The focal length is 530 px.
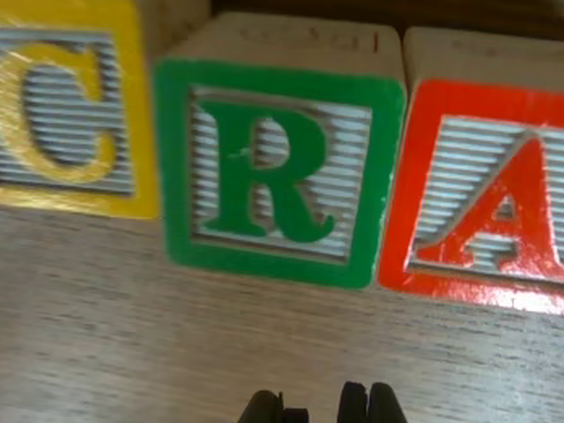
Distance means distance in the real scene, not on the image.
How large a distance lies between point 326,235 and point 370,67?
22 mm

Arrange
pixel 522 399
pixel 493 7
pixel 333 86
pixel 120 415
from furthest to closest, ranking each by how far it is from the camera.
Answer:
pixel 120 415 > pixel 522 399 > pixel 493 7 > pixel 333 86

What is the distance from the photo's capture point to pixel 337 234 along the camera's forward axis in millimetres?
70

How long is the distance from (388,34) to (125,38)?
0.04 metres

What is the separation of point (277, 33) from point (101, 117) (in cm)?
2.7

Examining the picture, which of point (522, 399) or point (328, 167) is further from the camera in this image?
point (522, 399)

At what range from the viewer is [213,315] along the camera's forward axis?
0.403ft

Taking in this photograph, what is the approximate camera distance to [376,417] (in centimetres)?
7.6

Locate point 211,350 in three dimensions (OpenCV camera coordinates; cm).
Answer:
(-1.7, 3.4, 12.9)

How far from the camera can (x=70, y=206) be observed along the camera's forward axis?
0.07 m

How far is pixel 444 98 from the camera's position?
0.06m

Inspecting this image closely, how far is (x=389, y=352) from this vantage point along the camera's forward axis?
0.393 ft

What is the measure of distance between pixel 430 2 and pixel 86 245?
8.6 cm

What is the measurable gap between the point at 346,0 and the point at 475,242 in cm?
4.4

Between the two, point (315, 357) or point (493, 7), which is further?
point (315, 357)

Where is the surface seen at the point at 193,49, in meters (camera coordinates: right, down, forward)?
(-0.011, -0.020, 0.066)

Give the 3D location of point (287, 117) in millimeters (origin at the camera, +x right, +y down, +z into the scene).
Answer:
(1, -11, 63)

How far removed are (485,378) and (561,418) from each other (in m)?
0.02

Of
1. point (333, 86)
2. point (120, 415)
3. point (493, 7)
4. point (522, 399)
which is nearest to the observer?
point (333, 86)

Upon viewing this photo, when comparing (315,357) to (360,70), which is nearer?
(360,70)

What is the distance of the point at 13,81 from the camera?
68 millimetres

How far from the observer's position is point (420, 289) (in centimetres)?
7.2

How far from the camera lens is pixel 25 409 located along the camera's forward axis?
15.2 centimetres
